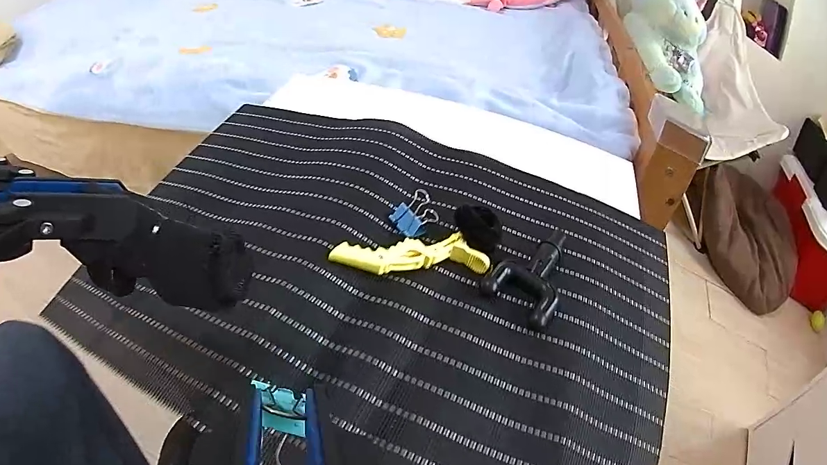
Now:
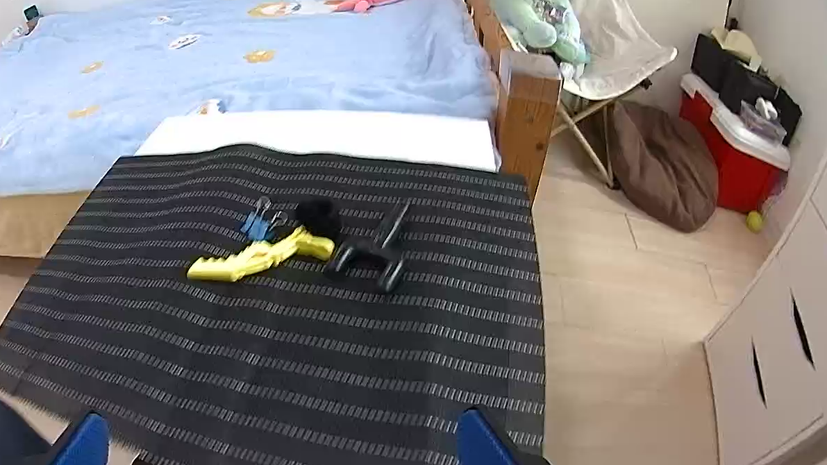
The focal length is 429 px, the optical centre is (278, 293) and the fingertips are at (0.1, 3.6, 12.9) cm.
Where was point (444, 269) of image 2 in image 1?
[590, 315]
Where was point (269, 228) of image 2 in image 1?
[421, 224]
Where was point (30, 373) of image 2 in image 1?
[113, 328]
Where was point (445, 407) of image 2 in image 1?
out of view
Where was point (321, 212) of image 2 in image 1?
[483, 222]
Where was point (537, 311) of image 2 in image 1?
[664, 379]
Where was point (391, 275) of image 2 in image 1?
[547, 310]
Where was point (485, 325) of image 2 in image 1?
[620, 385]
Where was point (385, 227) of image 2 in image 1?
[543, 254]
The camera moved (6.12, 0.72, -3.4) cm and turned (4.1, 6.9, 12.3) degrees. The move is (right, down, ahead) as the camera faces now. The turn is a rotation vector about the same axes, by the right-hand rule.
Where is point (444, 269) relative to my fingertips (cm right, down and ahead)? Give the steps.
In image 1: (590, 315)
Lens distortion: too large to triangulate
Depth ≈ 28.3 cm
Right of the camera ≈ 11.6 cm
Down from the camera ≈ -1.7 cm
From the fingertips = (right, down, depth) − fingertips = (11.6, -1.7, 28.3) − (0.1, 3.6, 12.9) = (11.5, -5.3, 15.4) cm
Between the fingers? no
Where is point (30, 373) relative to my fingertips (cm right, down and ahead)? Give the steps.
In image 1: (113, 328)
Lens distortion: too large to triangulate
Depth ≈ 29.3 cm
Right of the camera ≈ -19.6 cm
Down from the camera ≈ 6.3 cm
From the fingertips = (right, down, depth) − fingertips = (-19.6, 6.3, 29.3) − (0.1, 3.6, 12.9) = (-19.7, 2.7, 16.4) cm
Between the fingers? no
